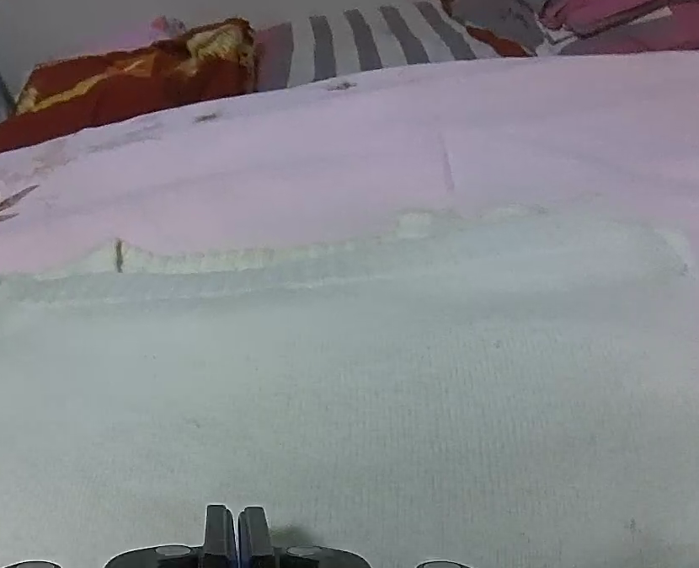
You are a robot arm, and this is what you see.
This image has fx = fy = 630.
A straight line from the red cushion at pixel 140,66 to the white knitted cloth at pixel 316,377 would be 1218 millimeters long.
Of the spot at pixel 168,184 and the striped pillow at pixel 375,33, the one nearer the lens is the spot at pixel 168,184.
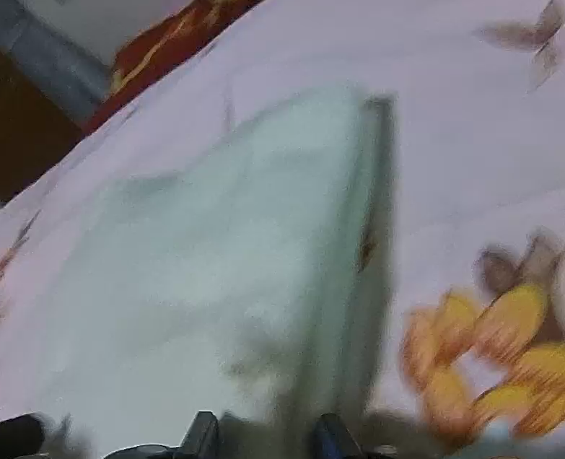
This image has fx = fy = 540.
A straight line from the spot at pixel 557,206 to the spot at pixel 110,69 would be 2015 millimeters long.
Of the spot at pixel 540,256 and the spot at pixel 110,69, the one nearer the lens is the spot at pixel 540,256.
